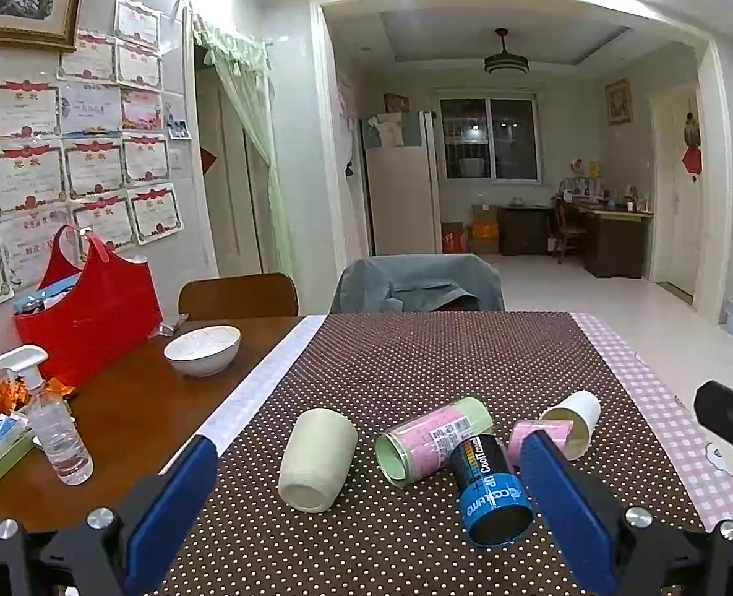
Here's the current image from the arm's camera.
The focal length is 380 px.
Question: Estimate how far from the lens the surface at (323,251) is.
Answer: 2.59 meters

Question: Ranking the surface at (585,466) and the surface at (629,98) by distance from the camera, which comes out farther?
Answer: the surface at (629,98)

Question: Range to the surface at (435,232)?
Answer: 3.97 meters

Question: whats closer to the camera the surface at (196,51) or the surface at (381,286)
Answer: the surface at (381,286)

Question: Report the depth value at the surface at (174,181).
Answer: 1.38 meters

